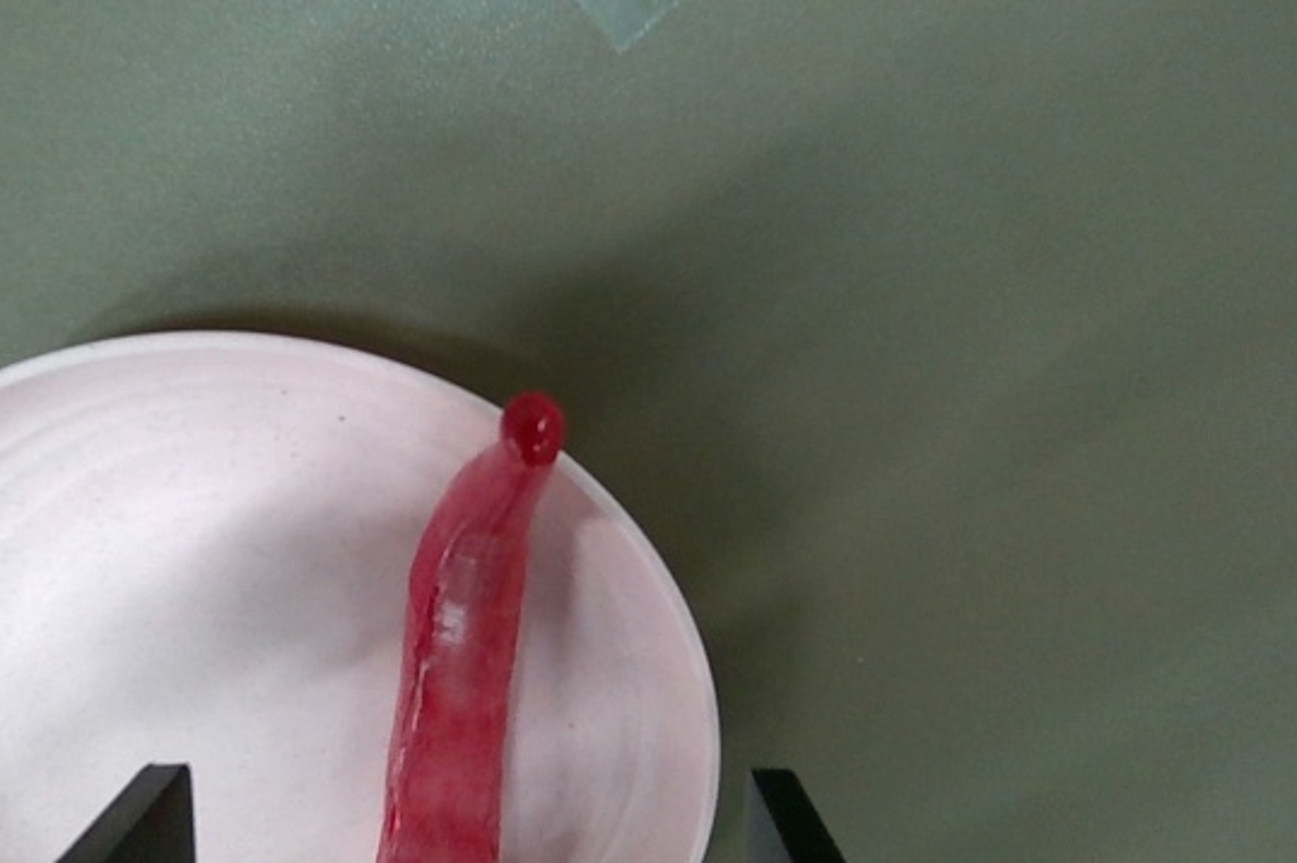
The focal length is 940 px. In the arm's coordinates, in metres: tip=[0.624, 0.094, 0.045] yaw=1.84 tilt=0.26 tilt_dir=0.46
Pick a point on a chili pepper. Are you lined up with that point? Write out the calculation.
Chili pepper: at (454, 738)
Spot straight below the gripper: (474, 699)
Gap right in the image ≈ -0.005 m
Gap up in the image ≈ -0.010 m
Image right, in the arm's axes = (cos(yaw), sin(yaw)) = (cos(1.84), sin(1.84)) = (-0.266, 0.964)
Image up, in the arm's axes = (-sin(yaw), cos(yaw)) = (-0.964, -0.266)
Move = gap right · image right + gap up · image up = -0.005 · (-0.266, 0.964) + (-0.010) · (-0.964, -0.266) = (0.011, -0.002) m
Goal = tip + move = (0.624, 0.094) + (0.011, -0.002) = (0.635, 0.092) m
Distance to move = √(0.011² + (-0.002)²) = 0.011 m
Lined up (within 0.02 m)? 0.011 < 0.02, so yes
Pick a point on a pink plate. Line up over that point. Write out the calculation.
Pink plate: at (68, 618)
Spot straight below the gripper: (474, 699)
Gap right in the image ≈ -0.087 m
Gap up in the image ≈ 0.013 m
Image right, in the arm's axes = (cos(yaw), sin(yaw)) = (cos(1.84), sin(1.84)) = (-0.266, 0.964)
Image up, in the arm's axes = (-sin(yaw), cos(yaw)) = (-0.964, -0.266)
Move = gap right · image right + gap up · image up = -0.087 · (-0.266, 0.964) + 0.013 · (-0.964, -0.266) = (0.011, -0.087) m
Goal = tip + move = (0.624, 0.094) + (0.011, -0.087) = (0.635, 0.007) m
Distance to move = √(0.011² + (-0.087)²) = 0.088 m
Lined up before the move (within 0.02 m)? 0.088 ≥ 0.02, so no
